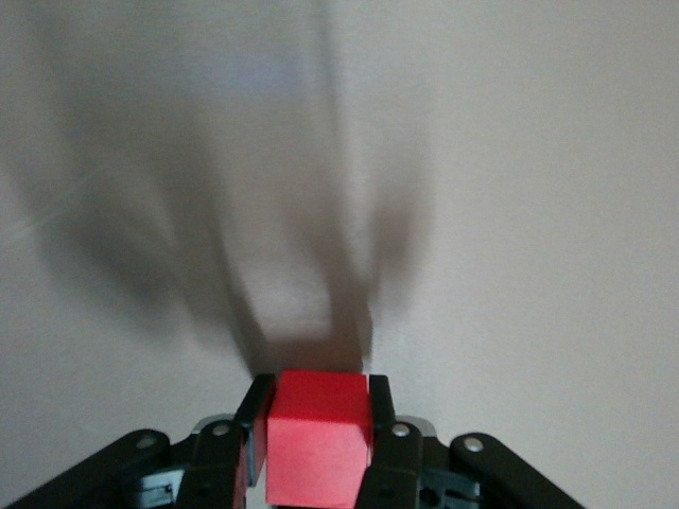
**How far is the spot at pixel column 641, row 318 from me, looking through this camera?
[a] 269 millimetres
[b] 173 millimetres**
b

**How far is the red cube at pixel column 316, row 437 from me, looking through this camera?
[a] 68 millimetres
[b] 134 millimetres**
b

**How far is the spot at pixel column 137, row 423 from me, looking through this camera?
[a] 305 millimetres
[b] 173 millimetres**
b

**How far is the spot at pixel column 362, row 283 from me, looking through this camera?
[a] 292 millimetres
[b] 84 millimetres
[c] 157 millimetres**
c

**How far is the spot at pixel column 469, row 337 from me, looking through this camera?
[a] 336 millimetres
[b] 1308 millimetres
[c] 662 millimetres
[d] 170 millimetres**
d

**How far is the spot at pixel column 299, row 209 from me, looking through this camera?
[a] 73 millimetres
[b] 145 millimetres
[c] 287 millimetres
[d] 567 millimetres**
b

